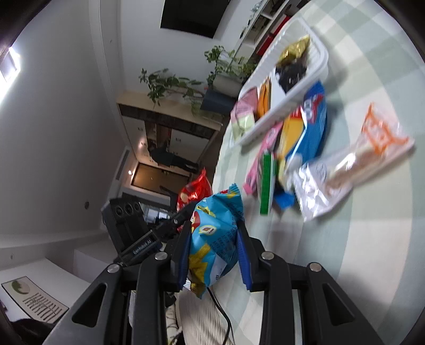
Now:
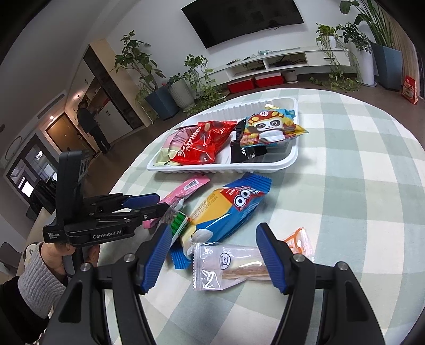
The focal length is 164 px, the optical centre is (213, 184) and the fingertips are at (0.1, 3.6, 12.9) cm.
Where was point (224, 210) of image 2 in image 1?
[300, 130]
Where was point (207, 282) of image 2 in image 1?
[316, 207]
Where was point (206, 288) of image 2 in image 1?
[317, 214]
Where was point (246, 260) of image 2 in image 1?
[341, 161]
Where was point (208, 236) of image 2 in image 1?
[299, 160]
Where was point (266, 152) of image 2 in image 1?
[306, 68]
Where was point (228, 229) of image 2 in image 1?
[316, 148]
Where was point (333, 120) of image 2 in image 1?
[337, 11]
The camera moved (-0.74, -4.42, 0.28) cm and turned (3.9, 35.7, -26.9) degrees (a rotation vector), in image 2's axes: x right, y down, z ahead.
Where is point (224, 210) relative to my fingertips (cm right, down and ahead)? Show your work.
Match in image 1: (300, 130)
Lens distortion: significant, but it mostly cancels in the depth
Without the rotation = (300, 130) rotated by (-3.9, -35.7, 26.9) degrees = (204, 165)
Disparity in y = 165 - 210 = -45 px
Pixels from centre = 165 - 184 = -19 px
Depth = (focal length * move down - pixels from centre * move ahead) / disparity = (164 * (-4.42) - (-19) * 0.28) / (-45) = (-724.88 - (-5.32)) / (-45) = -719.56 / (-45) = 16.0 cm
Right of the camera = (x - centre x) * depth / focal length = (224 - 213) * 16.0 / 164 = 1.1 cm
Down from the camera = (y - centre y) * depth / focal length = (210 - 184) * 16.0 / 164 = 2.5 cm
From the fingertips = (right, down, depth) - fingertips = (1.1, 2.5, 16.0) - (0.1, 3.6, 12.9) = (1.0, -1.1, 3.1) cm
Would the fingertips close on that exact spot? no
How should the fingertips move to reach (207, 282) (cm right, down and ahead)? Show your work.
Match in image 1: (316, 207)
Lens distortion: too large to triangulate
Depth ≈ 12.8 cm
Right of the camera ≈ -0.5 cm
Down from the camera ≈ 8.9 cm
From the fingertips = (right, down, depth) - fingertips = (-0.5, 8.9, 12.8) - (0.1, 3.6, 12.9) = (-0.6, 5.3, -0.1) cm
Would the fingertips close on that exact spot? no
